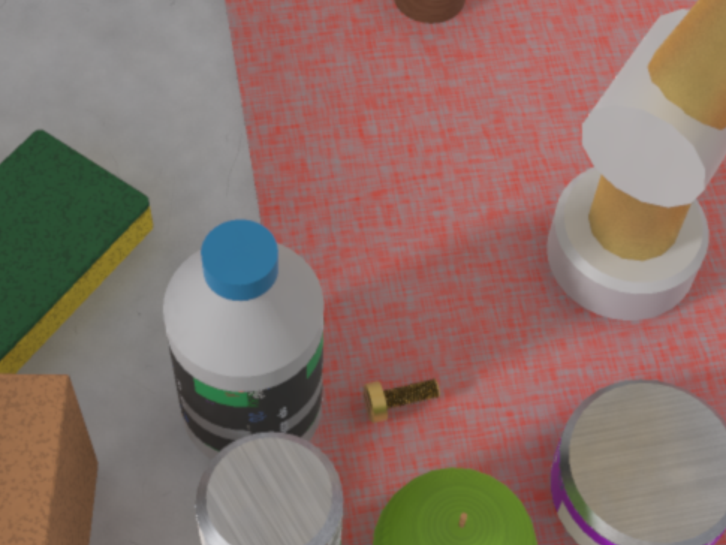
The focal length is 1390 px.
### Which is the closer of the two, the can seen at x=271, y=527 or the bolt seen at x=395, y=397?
The can is in front.

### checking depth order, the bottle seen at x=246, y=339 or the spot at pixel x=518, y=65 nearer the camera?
That would be the bottle seen at x=246, y=339.

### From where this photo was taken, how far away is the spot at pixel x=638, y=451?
0.625m.

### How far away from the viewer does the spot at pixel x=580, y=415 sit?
It's 0.633m away.

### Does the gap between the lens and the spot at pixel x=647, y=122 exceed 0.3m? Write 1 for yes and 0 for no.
1

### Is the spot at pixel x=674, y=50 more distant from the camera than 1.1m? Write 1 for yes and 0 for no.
0

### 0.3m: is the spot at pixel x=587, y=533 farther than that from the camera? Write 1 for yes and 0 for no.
1

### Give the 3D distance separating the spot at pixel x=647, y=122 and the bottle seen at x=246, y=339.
approx 0.188m

